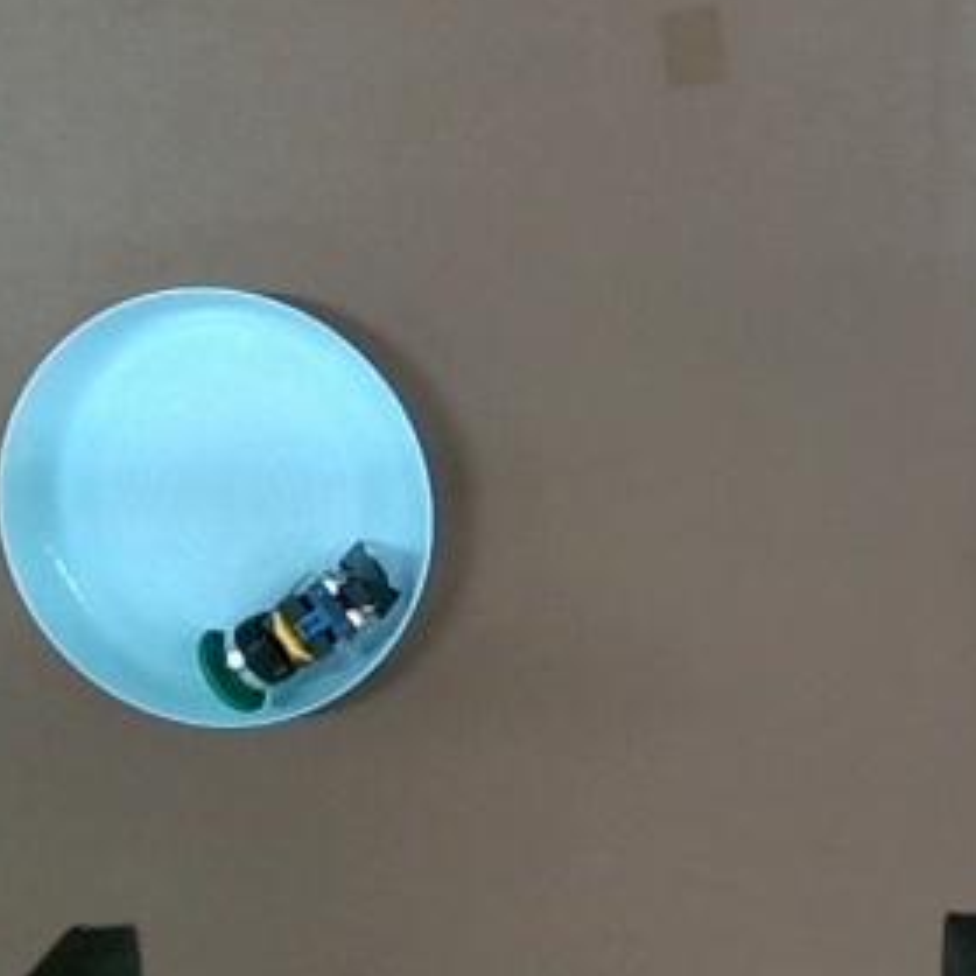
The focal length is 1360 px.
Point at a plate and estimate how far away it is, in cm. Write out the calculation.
Pixel: (152, 470)
Edges: (215, 288), (215, 725)
Apparent span = 725 - 288 = 437 px
True span ~ 18.2 cm
Distance from the camera = focal length * true span / apparent span = 1360 * 18.2 / 437 = 56.6 cm
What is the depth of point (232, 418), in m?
0.564
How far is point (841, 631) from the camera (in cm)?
56.0
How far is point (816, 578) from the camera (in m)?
0.557
